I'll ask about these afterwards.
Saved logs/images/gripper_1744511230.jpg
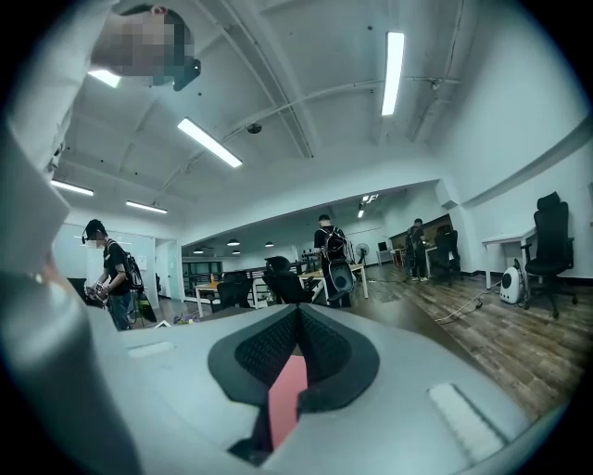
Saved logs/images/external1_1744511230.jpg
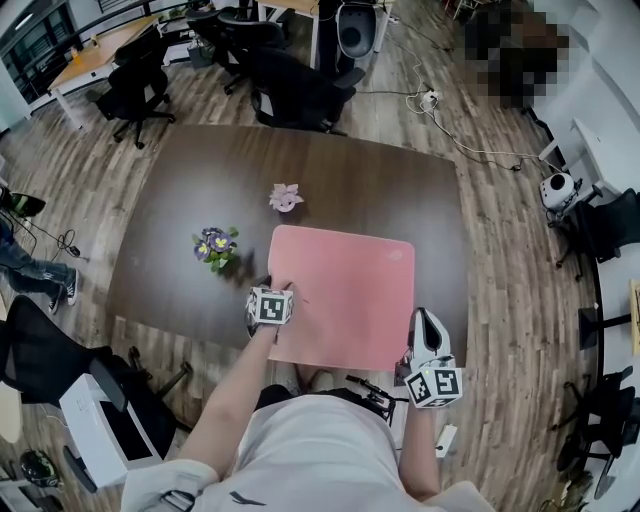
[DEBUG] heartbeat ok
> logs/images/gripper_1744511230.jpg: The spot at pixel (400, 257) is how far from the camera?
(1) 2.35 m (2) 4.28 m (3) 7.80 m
2
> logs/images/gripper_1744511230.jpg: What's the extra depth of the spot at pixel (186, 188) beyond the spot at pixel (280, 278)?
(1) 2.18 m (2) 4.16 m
1
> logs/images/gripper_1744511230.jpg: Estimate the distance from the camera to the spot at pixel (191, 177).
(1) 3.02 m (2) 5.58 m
1
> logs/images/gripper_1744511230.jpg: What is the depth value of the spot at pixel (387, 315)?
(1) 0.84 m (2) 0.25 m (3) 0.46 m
3
